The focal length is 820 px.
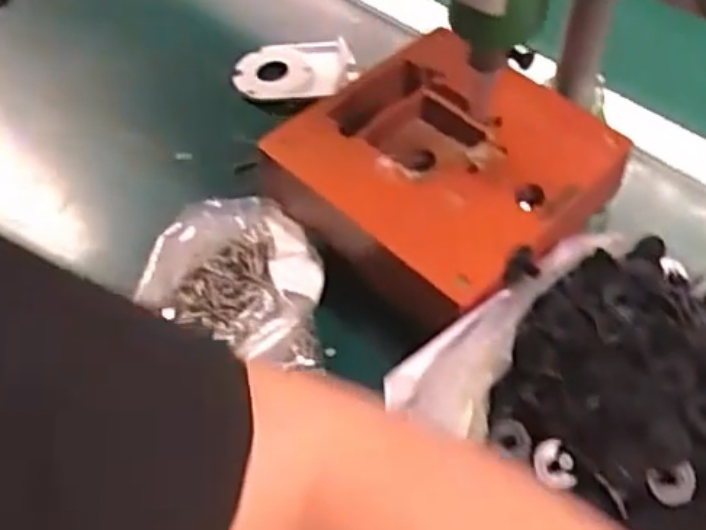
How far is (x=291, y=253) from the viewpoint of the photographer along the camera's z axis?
45.7 centimetres

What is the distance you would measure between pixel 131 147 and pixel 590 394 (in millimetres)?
368

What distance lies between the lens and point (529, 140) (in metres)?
0.449

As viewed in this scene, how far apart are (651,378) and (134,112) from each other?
41.1cm

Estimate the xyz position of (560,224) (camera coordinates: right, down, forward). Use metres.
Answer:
(0.109, -0.022, 0.418)

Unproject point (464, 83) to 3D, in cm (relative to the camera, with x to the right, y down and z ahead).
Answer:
(6.7, -10.9, 47.5)

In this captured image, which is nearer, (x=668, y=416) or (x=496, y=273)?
(x=668, y=416)

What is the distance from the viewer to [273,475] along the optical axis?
9.10 inches

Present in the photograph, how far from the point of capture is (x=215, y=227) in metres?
0.474

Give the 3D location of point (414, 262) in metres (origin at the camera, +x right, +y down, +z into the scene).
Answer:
(0.032, -0.003, 0.402)

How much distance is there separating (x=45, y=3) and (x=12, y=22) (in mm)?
39

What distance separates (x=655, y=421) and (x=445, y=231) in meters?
0.133

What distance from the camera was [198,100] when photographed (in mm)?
588

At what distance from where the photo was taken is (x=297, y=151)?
44.2 centimetres

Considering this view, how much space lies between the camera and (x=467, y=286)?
15.69 inches

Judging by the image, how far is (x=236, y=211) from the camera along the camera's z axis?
18.86 inches

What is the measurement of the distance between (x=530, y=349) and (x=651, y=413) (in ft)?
0.189

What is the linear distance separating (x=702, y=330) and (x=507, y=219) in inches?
4.25

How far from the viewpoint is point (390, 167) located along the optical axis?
0.435 meters
